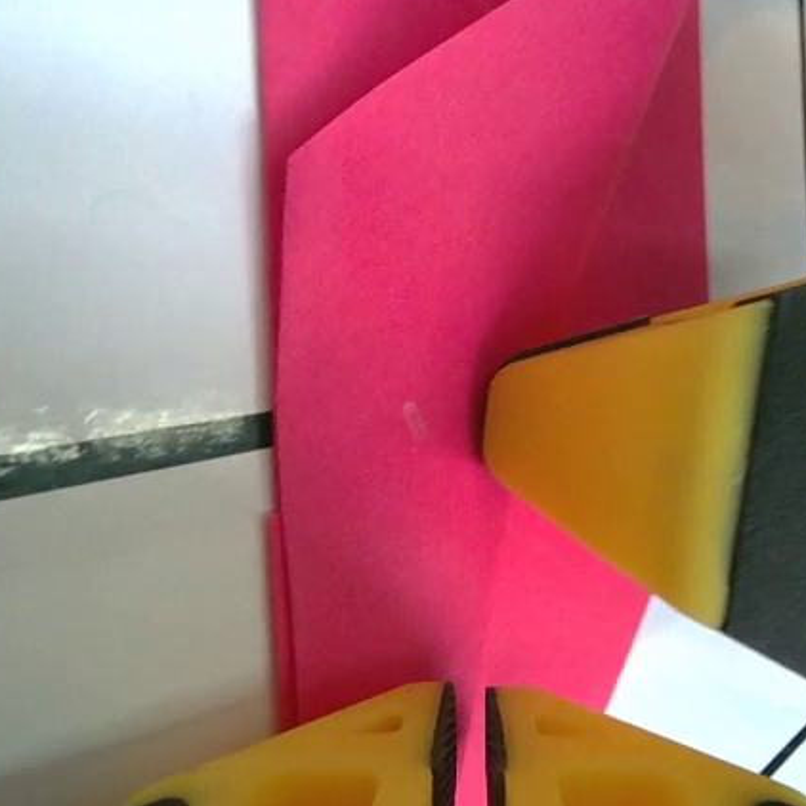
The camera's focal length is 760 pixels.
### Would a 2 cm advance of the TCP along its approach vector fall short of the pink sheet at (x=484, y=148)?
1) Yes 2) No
1) Yes

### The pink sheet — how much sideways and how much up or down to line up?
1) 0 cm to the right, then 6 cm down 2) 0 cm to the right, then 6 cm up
2) 0 cm to the right, then 6 cm up

